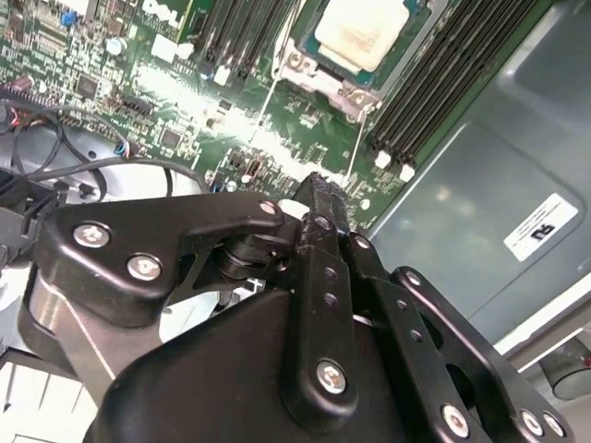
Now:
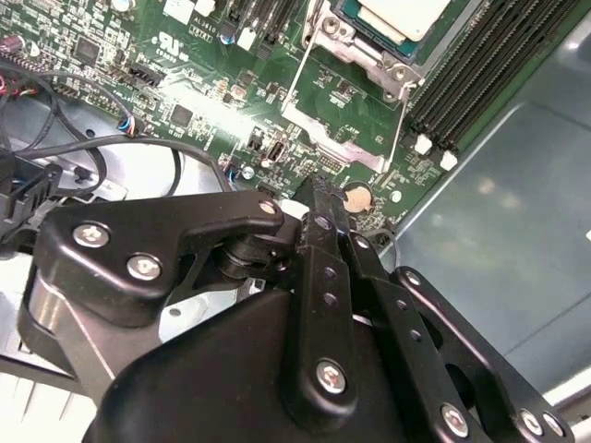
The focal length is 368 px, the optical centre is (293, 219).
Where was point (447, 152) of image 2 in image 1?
[405, 165]
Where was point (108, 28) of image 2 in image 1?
[104, 67]
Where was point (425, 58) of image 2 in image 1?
[381, 84]
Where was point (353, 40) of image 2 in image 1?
[315, 71]
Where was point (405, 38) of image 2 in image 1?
[361, 69]
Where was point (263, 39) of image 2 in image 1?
[237, 74]
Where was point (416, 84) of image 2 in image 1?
[374, 107]
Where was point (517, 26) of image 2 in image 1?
[460, 55]
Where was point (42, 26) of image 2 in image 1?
[48, 67]
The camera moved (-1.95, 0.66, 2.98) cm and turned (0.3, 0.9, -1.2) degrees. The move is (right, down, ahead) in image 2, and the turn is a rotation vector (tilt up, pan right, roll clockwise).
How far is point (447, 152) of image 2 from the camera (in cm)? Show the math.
Match in image 1: (405, 165)
Lens distortion: small
With the camera's turn undone = (405, 165) rotated by (-0.3, -0.9, 1.2) degrees = (400, 169)
Parallax in x = 400 - 447 = -47 px
Pixels from centre = 400 - 293 = 107 px
Depth = (focal length × move right - pixels from centre × move ahead) / parallax = (368 × (-1.95) - 107 × 2.98) / (-47) = (-717.6 - 318.86) / (-47) = -1036.46 / (-47) = 22.1 cm
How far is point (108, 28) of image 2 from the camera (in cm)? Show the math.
Match in image 1: (104, 67)
Lens distortion: small
With the camera's turn undone = (104, 67) rotated by (-0.3, -0.9, 1.2) degrees = (100, 64)
Parallax in y = 64 - 28 = 36 px
Pixels from centre = 64 - 219 = -155 px
Depth = (focal length × move down - pixels from centre × move ahead) / parallax = (368 × 0.66 - (-155) × 2.98) / 36 = (242.88 - (-461.9)) / 36 = 704.78 / 36 = 19.6 cm
